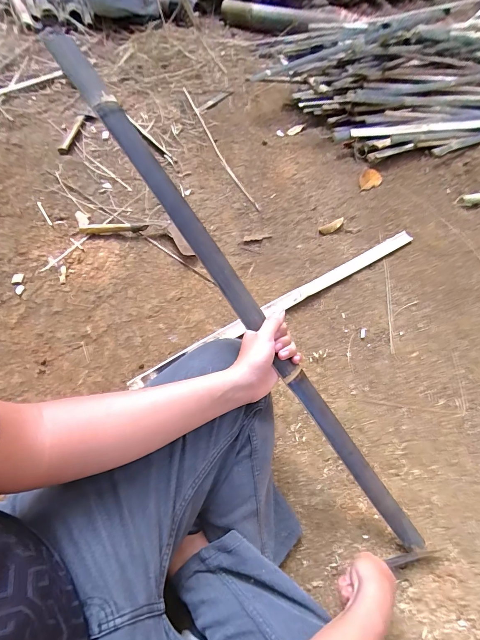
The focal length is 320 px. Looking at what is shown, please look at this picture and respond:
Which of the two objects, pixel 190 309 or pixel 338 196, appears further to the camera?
pixel 338 196

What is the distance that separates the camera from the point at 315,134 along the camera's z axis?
1339 millimetres

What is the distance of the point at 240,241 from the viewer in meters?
1.01

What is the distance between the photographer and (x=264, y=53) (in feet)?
5.54

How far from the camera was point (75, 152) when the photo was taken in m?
1.33

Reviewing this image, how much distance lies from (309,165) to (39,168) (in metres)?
0.99

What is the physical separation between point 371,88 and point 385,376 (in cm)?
109.4

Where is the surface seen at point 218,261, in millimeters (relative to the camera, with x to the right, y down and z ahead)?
(-28, -67, 432)

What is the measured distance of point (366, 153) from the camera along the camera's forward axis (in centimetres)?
121.3

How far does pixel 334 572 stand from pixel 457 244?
0.94m

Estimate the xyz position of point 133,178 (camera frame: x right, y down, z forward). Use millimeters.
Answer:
(-368, -462, 1206)

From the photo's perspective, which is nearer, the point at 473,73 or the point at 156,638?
the point at 156,638

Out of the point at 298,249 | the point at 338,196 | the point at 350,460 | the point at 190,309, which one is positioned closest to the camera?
the point at 350,460

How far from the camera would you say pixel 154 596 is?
0.33 metres

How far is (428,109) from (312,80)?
45.3 cm

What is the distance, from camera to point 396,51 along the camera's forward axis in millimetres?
1356

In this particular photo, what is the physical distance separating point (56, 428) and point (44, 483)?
66 mm

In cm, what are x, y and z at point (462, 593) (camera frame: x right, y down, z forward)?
(37.6, 46.3, 46.2)

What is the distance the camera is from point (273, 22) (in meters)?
1.80

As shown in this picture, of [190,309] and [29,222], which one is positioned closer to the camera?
[190,309]

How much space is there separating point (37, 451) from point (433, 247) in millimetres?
1058

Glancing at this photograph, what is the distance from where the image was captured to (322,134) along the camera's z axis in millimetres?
1325

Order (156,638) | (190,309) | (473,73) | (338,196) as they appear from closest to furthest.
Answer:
(156,638) < (190,309) < (338,196) < (473,73)
